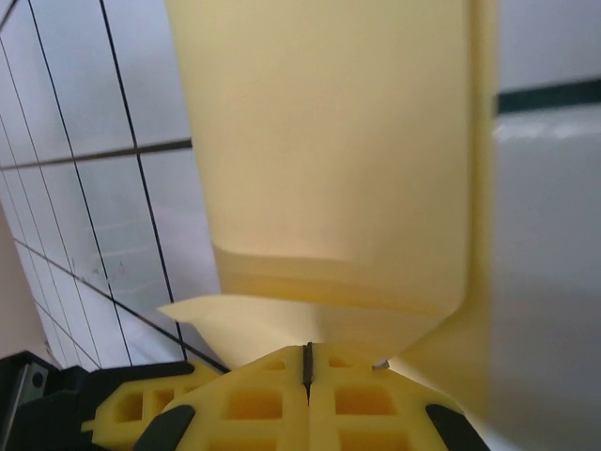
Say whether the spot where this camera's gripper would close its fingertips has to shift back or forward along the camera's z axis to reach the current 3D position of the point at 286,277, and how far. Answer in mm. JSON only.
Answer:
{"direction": "forward", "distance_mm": 26}

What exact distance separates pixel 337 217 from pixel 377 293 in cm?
2.2

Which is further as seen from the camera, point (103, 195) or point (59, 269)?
point (59, 269)

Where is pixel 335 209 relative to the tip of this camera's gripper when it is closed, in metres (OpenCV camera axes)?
(0.007, -0.040, 0.003)

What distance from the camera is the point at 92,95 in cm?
18.8

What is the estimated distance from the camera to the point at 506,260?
7.0 centimetres

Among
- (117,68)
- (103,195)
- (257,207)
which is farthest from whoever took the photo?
(103,195)

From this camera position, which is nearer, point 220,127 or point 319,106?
point 319,106

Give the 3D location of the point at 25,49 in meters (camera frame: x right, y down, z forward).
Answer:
(-0.182, -0.120, 0.245)

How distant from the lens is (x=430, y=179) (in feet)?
0.250

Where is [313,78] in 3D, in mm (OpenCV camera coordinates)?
(3, -37, 89)

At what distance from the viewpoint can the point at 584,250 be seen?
0.061 meters

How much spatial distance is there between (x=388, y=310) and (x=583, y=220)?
1.84 inches

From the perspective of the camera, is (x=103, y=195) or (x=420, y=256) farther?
(x=103, y=195)

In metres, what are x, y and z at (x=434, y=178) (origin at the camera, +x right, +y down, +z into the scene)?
(0.027, -0.010, 0.076)

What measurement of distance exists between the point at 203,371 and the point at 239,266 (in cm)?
4.6

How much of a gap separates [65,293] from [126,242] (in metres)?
0.230

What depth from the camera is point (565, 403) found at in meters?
0.070

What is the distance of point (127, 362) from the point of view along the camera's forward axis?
11.21 inches

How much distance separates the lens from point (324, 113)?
3.55 inches

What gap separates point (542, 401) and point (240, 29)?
11.4 centimetres

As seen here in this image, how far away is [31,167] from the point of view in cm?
33.1

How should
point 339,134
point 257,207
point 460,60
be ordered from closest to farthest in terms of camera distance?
point 460,60 → point 339,134 → point 257,207

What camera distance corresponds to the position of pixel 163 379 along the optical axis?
13.9 cm

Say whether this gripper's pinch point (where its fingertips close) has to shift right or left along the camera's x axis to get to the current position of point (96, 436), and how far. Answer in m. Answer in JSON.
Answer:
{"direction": "left", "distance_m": 0.069}

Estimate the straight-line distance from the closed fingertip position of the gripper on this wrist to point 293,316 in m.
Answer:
0.025

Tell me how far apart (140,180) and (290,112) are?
107mm
